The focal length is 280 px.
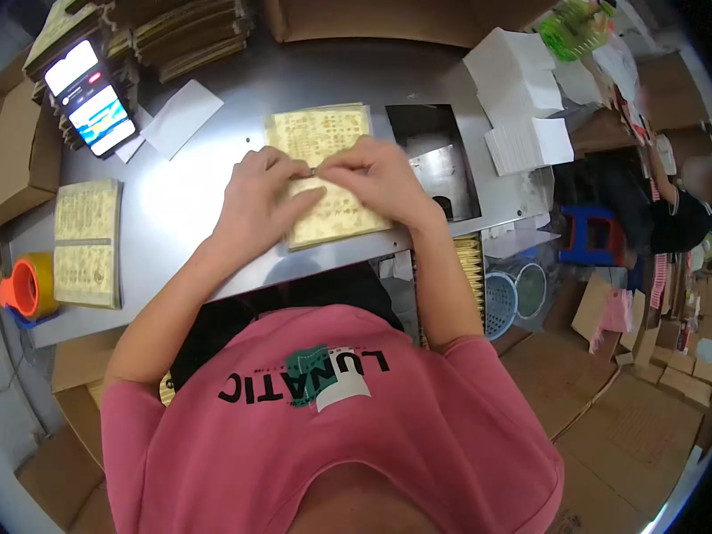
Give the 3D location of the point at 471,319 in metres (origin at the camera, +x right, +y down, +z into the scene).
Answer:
(0.148, 0.066, 0.322)

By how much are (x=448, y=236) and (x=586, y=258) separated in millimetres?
1920

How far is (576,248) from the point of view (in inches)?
55.44

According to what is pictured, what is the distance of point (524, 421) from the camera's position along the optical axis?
0.17 m

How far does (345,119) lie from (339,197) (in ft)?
0.33

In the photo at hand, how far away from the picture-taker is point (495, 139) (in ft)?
1.11

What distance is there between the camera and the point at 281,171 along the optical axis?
0.25 m

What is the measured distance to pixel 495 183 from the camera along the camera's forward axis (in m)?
0.45

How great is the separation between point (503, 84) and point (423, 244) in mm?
287

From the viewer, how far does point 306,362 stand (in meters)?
0.28

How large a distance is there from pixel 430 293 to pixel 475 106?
0.37 metres

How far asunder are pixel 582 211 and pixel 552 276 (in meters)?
0.59

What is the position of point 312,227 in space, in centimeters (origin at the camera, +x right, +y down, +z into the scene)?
(-4.8, -4.3, 29.4)

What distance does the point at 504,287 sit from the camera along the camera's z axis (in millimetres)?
1062

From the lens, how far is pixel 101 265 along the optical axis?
0.757 ft

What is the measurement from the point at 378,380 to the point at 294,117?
0.958ft

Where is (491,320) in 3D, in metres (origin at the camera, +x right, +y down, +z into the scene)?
(0.571, 0.223, 1.036)

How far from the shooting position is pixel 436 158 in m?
0.50
